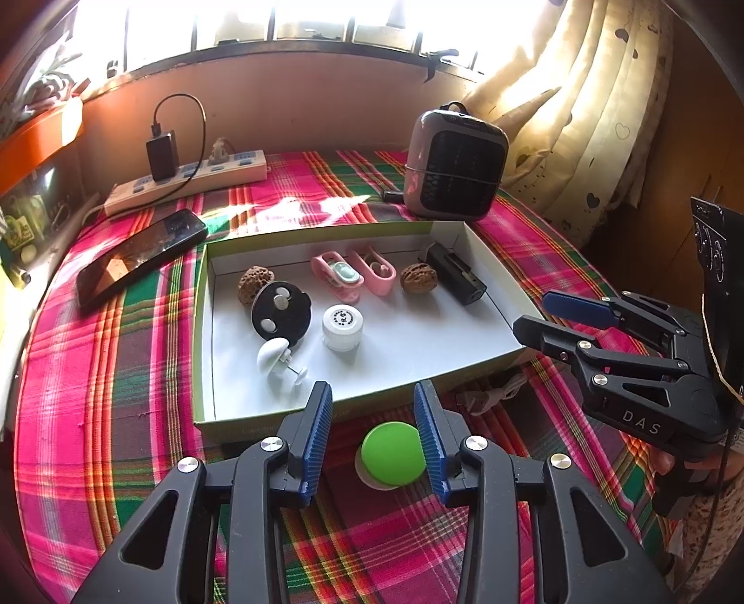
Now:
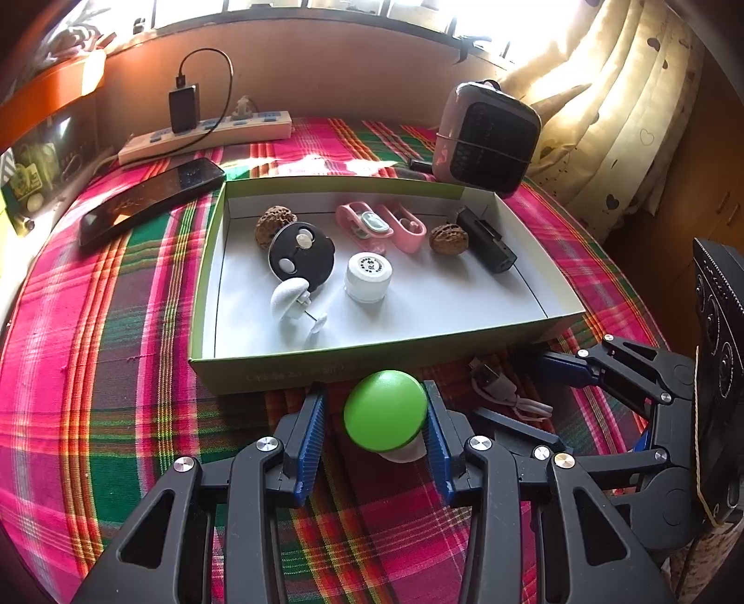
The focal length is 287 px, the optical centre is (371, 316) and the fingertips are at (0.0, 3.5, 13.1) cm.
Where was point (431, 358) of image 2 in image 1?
[404, 400]
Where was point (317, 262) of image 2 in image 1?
[295, 319]
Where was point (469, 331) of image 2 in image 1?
[437, 375]
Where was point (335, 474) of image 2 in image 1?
[326, 504]
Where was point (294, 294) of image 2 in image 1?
[276, 354]
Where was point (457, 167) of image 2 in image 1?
[427, 198]
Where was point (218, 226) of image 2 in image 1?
[204, 286]
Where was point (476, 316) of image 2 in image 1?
[446, 354]
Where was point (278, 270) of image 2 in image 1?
[261, 330]
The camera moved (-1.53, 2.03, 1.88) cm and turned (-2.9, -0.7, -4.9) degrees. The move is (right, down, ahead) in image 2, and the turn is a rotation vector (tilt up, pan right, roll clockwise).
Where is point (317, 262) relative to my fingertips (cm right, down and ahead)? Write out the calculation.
Same point in image 1: (295, 319)
Lens distortion: small
Without the rotation = (295, 319) rotated by (2.9, 0.7, 4.9) degrees = (299, 298)
Parallax in y = 298 - 262 = 36 px
Pixels from centre = 298 - 316 = -18 px
Depth = (focal length × move down - pixels from centre × move ahead) / parallax = (287 × 2.03 - (-18) × 1.88) / 36 = (582.61 - (-33.84)) / 36 = 616.45 / 36 = 17.1 cm
Right of the camera = (x - centre x) × depth / focal length = (317 - 371) × 17.1 / 287 = -3.2 cm
Down from the camera = (y - centre y) × depth / focal length = (262 - 316) × 17.1 / 287 = -3.2 cm
From the fingertips = (right, down, depth) - fingertips = (-3.2, -3.2, 17.1) - (0.0, 3.5, 13.1) = (-3.2, -6.7, 4.0) cm
Would closing now pinch that exact spot? no
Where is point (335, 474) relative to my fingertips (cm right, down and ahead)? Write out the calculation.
Same point in image 1: (326, 504)
Lens distortion: too large to triangulate
Depth ≈ 11.5 cm
Right of the camera ≈ -1.6 cm
Down from the camera ≈ 7.2 cm
From the fingertips = (right, down, depth) - fingertips = (-1.6, 7.2, 11.5) - (0.0, 3.5, 13.1) = (-1.6, 3.7, -1.6) cm
Would closing now pinch that exact spot? no
